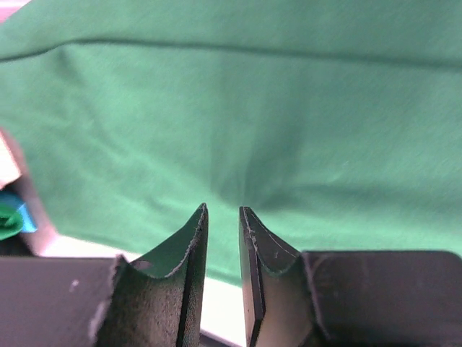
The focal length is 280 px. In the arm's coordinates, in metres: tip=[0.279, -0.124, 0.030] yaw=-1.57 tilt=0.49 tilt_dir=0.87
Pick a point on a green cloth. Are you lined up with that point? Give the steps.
Green cloth: at (312, 112)
Going straight down, the gripper lands at: (237, 190)
Error right in the image ≈ 0.034 m
Error up in the image ≈ 0.052 m
Image right, in the arm's axes = (cos(yaw), sin(yaw)) = (cos(-1.57), sin(-1.57)) = (0.001, -1.000)
Image up, in the arm's axes = (-sin(yaw), cos(yaw)) = (1.000, 0.001)
Move = error right × image right + error up × image up = 0.034 × (0.001, -1.000) + 0.052 × (1.000, 0.001) = (0.052, -0.034) m
New position = tip + move = (0.279, -0.124) + (0.052, -0.034) = (0.331, -0.158) m
Length of the move = √(0.052² + (-0.034)²) = 0.062 m
Lined up (within 0.02 m)? 0.062 ≥ 0.02, so no
